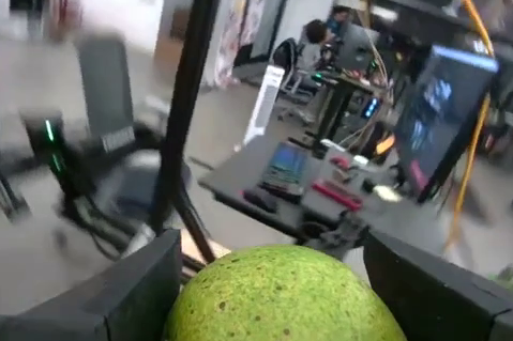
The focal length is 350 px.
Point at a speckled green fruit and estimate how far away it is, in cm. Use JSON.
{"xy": [277, 313], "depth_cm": 7.0}
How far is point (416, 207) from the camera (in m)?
1.183
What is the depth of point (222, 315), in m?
0.072
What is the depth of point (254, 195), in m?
1.075
